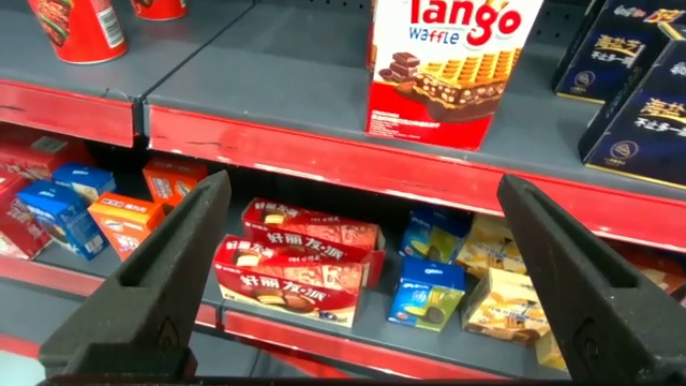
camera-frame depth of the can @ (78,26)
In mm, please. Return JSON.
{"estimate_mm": 323}

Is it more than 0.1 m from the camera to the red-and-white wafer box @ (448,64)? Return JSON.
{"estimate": true}

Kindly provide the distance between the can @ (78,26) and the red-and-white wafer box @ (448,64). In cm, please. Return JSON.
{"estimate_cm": 33.6}

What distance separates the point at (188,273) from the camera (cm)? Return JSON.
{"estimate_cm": 9.2}

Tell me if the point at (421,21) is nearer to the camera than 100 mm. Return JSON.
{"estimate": false}

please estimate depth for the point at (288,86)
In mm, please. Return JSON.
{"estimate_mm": 344}

